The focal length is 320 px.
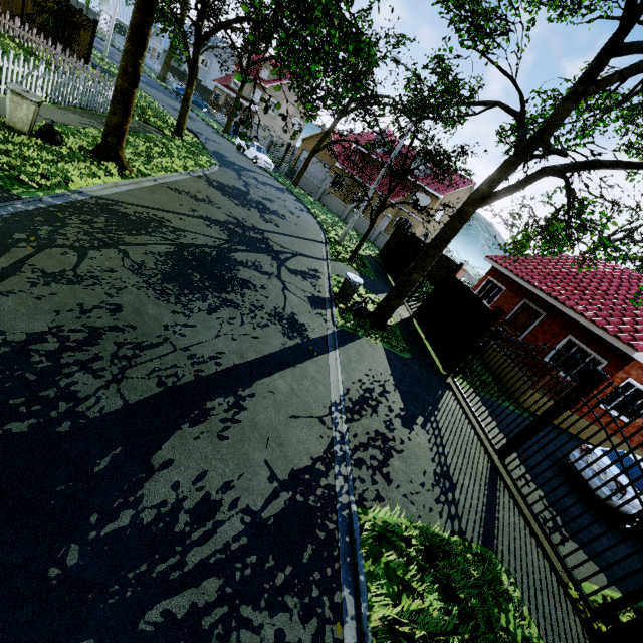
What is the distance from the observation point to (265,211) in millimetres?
15828

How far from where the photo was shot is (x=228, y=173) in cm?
1848

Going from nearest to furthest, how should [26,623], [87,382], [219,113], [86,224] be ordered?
1. [26,623]
2. [87,382]
3. [86,224]
4. [219,113]

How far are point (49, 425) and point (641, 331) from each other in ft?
53.5

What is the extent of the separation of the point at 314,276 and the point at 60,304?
818 centimetres

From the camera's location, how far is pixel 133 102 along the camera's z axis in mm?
9180

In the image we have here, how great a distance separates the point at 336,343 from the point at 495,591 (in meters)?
5.48

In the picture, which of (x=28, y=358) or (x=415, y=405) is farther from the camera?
(x=415, y=405)

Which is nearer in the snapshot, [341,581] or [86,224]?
[341,581]

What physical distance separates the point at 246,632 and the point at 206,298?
538 cm

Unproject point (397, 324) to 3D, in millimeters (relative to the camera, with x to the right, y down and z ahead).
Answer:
(2874, 95, 12180)

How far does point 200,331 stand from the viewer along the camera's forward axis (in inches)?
229

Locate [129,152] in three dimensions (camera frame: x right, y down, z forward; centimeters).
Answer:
(-697, -613, 1164)

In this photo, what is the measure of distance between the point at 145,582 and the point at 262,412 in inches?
98.8

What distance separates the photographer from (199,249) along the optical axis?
848cm

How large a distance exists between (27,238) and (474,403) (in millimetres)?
11218

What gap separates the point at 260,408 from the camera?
5109 mm

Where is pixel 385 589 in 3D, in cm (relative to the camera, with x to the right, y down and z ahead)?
(76, 320, 384)

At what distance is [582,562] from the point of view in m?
5.39

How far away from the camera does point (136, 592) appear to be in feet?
8.79

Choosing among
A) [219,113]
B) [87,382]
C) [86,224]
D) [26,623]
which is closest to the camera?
[26,623]

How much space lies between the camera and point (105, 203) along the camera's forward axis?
7812 mm

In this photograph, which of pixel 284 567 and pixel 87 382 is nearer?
pixel 284 567
